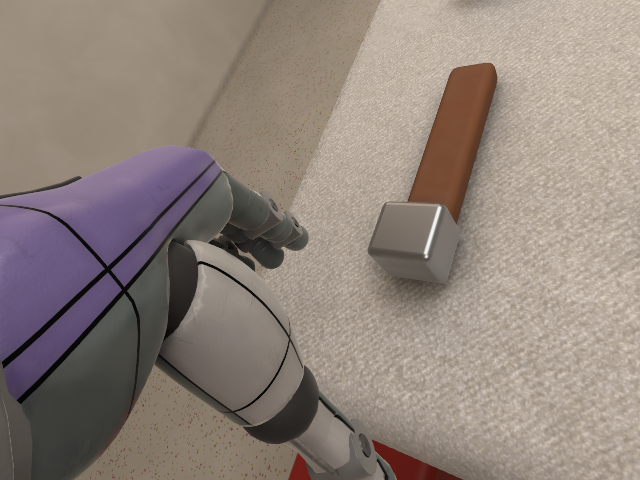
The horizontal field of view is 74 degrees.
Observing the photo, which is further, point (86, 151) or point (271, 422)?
point (86, 151)

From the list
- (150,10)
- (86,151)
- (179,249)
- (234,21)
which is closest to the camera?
(179,249)

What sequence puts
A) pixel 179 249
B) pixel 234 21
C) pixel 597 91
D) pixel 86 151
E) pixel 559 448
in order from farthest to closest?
pixel 234 21, pixel 86 151, pixel 597 91, pixel 559 448, pixel 179 249

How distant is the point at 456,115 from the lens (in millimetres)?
486

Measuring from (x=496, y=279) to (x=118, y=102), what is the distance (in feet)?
7.655

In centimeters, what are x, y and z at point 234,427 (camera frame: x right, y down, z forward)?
(-29.4, 64.4, 145.0)

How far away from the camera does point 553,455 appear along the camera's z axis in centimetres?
32.2

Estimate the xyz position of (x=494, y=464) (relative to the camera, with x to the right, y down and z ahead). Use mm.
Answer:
(143, 184, 345)

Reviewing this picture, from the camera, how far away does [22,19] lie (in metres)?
1.871

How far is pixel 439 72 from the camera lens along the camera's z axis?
1.917 ft

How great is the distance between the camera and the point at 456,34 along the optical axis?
603mm

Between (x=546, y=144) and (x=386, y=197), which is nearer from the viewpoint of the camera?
(x=546, y=144)

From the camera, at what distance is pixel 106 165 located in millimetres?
2213

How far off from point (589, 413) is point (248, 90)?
2.530 meters

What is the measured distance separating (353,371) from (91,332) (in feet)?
1.326

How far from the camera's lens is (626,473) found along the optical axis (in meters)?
0.295

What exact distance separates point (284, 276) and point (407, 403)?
0.752 ft

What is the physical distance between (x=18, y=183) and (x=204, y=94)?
1173mm

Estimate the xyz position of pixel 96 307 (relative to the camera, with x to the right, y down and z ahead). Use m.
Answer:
(-0.033, 0.010, 0.063)

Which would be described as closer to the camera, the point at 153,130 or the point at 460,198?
the point at 460,198

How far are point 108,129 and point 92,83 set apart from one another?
229mm

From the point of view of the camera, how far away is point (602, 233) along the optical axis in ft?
1.238

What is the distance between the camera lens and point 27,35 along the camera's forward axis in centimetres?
189.1
